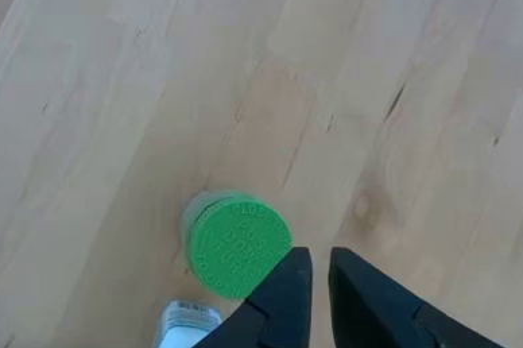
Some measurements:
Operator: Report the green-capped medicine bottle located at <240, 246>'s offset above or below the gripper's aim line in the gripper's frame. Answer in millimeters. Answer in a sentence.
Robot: For the arm to point straight at the green-capped medicine bottle located at <240, 246>, its up/down shift in gripper coordinates is 28 mm down.
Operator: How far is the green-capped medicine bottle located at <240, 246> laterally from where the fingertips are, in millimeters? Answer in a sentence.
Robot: The sideways correction needed to align the end effector with the green-capped medicine bottle located at <240, 246> is 26 mm to the left.
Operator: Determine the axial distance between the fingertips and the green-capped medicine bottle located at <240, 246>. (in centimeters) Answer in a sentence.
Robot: The along-axis distance from the fingertips to the green-capped medicine bottle located at <240, 246> works out to 7.3 cm.
